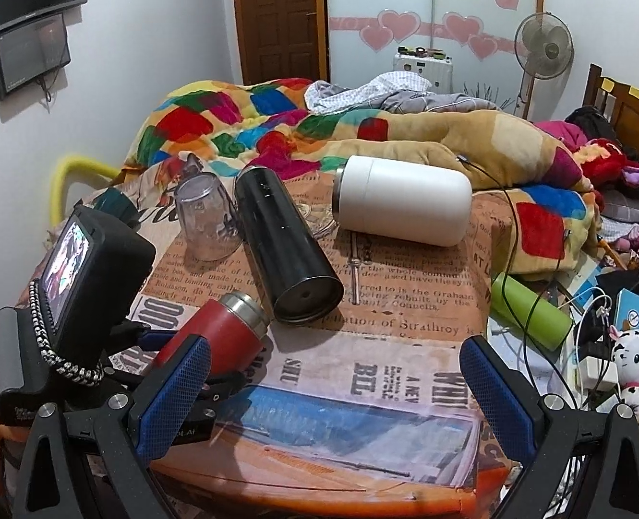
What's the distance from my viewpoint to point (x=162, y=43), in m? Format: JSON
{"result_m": 1.400}

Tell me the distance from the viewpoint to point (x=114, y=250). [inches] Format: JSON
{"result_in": 3.8}

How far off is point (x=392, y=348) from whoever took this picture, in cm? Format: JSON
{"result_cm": 24.2}

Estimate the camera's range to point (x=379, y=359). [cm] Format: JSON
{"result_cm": 23.6}

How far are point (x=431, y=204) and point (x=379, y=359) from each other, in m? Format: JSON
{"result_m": 0.151}

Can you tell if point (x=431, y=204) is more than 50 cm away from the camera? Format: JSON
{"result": false}

